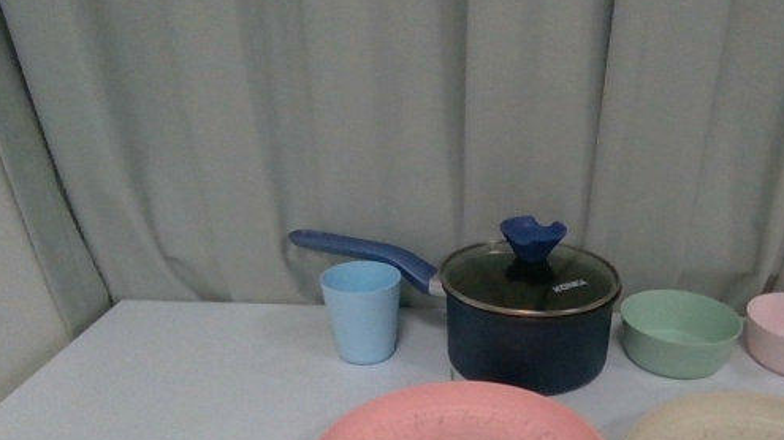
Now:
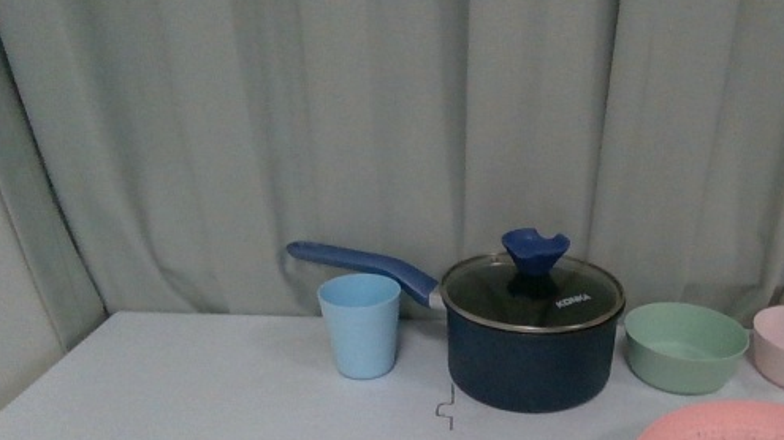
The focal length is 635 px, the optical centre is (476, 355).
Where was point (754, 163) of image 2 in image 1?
[747, 152]
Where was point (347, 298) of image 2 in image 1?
[349, 284]
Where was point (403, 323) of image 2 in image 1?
[403, 309]
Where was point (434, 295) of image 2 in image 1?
[434, 281]
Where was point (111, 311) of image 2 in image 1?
[116, 299]
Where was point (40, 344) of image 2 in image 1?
[46, 330]
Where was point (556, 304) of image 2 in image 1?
[554, 289]
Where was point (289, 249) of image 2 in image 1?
[291, 237]
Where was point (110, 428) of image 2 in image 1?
[117, 411]
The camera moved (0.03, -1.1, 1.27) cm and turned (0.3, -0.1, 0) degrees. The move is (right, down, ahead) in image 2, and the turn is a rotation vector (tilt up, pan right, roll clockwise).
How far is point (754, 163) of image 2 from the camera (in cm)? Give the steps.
Same point in image 1: (747, 152)
Lens distortion: small
Corrected for the turn = (747, 152) rotated by (-0.3, 0.1, 0) degrees = (748, 156)
Parallax in y = 156 - 163 = -7 px, too small to triangulate
Depth by eye ≈ 60.3 cm
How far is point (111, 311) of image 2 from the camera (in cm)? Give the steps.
Same point in image 1: (116, 299)
Lens distortion: small
Corrected for the turn = (116, 299) rotated by (-0.3, 0.1, 0) degrees = (118, 302)
Parallax in y = 302 - 311 = -9 px, too small to triangulate
Depth by eye ≈ 71.3 cm
